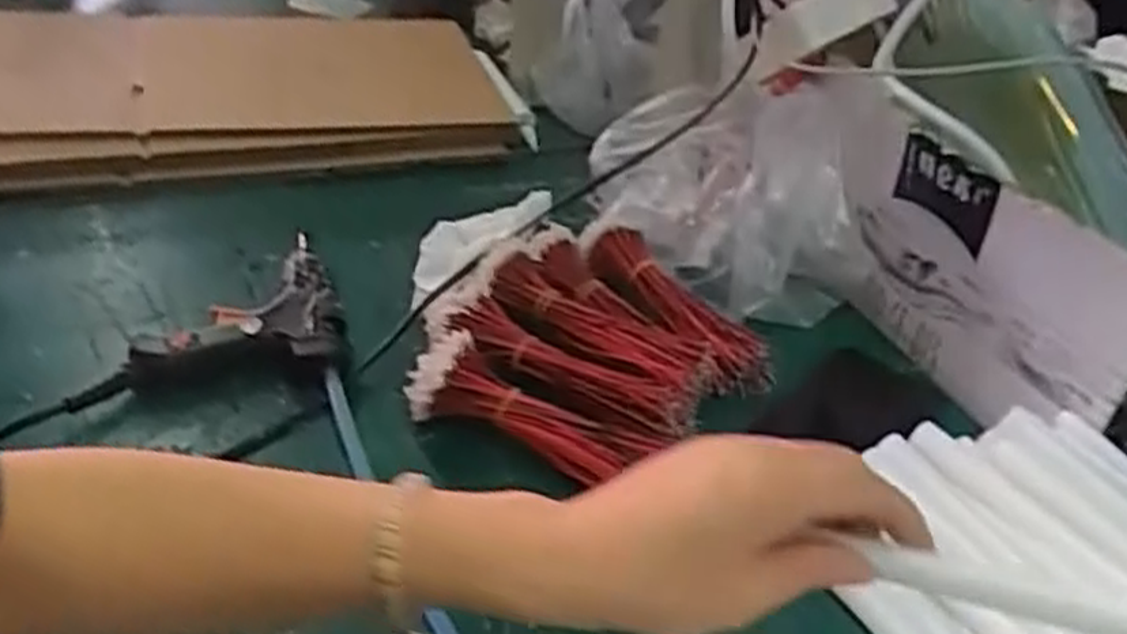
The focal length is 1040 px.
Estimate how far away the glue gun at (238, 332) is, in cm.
57.0
